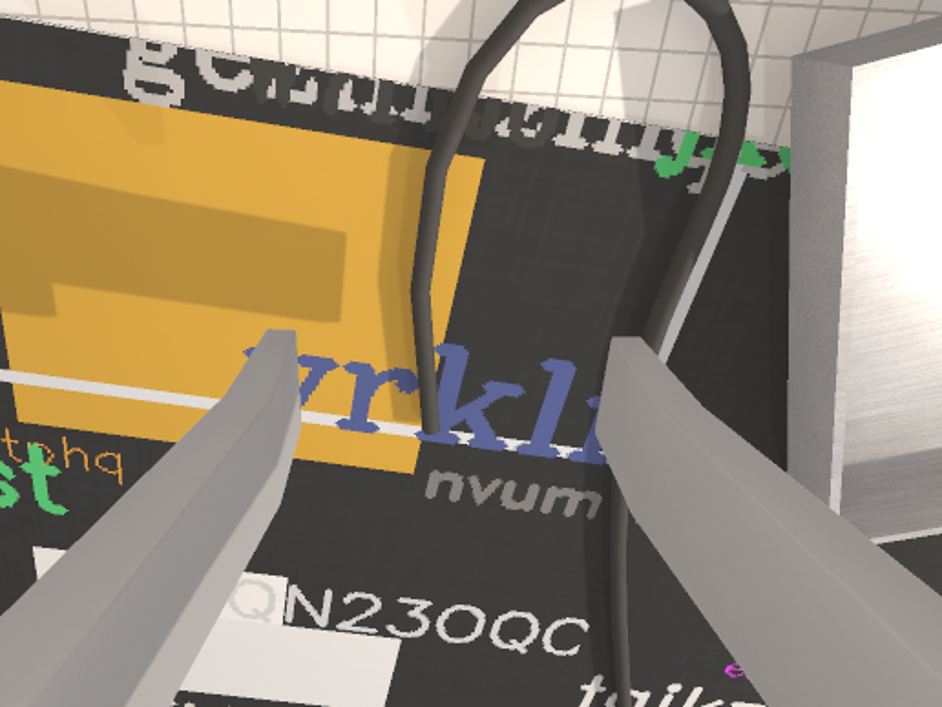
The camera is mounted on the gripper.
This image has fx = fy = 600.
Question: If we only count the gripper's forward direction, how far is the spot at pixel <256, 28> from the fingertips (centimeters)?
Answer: 2.7 cm

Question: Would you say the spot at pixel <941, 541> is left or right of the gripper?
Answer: right

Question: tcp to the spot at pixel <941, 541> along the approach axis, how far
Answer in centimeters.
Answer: 3.3 cm

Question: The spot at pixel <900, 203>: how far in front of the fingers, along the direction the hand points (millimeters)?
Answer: 25 mm

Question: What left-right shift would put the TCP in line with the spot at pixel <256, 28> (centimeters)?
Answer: left 3.9 cm

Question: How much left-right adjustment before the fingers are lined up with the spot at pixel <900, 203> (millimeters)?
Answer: right 97 mm

